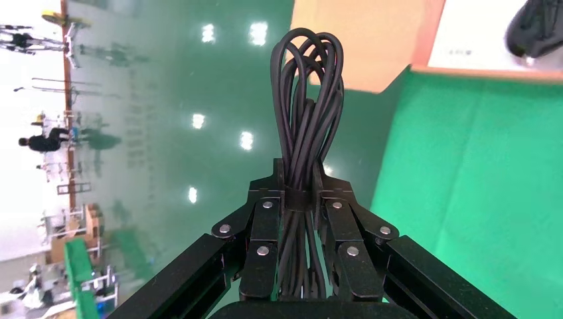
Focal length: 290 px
Operator: Depth of the point at (380, 119) from the viewer in cm?
Robot: 46.7cm
Operator: Say which is more distant from the camera: the point at (417, 201) or the point at (475, 38).
Robot: the point at (417, 201)
Operator: i need the depth for the point at (462, 69)
Give it in cm.
Robot: 37.8cm
Operator: For this image, determine the depth of the point at (449, 109). Give it in cm.
Robot: 39.6cm
